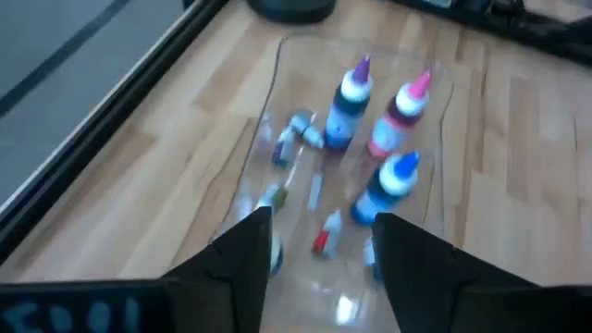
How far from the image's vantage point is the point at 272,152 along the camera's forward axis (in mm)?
359

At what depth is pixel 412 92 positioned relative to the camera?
0.917ft

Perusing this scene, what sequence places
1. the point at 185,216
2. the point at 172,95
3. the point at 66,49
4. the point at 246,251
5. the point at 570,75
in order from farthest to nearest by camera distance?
the point at 66,49, the point at 570,75, the point at 172,95, the point at 185,216, the point at 246,251

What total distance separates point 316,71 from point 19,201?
1.228 ft

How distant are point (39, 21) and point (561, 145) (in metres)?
2.030

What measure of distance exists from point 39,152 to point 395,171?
4.901 feet

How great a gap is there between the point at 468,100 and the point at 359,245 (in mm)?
287

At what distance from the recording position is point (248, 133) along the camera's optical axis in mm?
368

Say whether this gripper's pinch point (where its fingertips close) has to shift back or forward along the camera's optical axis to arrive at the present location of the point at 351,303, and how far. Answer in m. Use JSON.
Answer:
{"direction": "forward", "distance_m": 0.179}

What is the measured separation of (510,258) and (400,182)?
19.7cm

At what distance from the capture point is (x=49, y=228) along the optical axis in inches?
11.58

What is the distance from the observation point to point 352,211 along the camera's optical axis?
324 millimetres

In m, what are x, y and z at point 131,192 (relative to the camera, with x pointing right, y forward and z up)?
(-0.178, 0.319, -0.024)

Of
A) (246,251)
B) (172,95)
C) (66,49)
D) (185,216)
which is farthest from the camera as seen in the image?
(66,49)

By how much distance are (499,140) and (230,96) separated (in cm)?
37.0

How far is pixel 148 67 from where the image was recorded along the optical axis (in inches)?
15.32

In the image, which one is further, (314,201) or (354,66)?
(354,66)

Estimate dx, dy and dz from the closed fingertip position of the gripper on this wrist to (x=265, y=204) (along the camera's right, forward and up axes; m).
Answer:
(-0.044, 0.205, -0.017)

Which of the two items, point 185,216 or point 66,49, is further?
point 66,49

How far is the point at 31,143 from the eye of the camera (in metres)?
1.222

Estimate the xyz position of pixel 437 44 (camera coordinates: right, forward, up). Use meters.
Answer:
(0.232, 0.493, 0.209)

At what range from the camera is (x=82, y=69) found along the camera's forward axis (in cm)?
142.8

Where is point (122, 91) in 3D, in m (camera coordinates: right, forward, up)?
(-0.217, 0.366, 0.098)

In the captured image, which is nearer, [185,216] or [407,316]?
[407,316]

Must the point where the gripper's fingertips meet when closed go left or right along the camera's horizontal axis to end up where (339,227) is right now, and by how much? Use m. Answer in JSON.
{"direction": "right", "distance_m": 0.035}

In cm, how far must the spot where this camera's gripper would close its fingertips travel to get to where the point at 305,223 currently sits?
21.6

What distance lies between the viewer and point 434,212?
0.345m
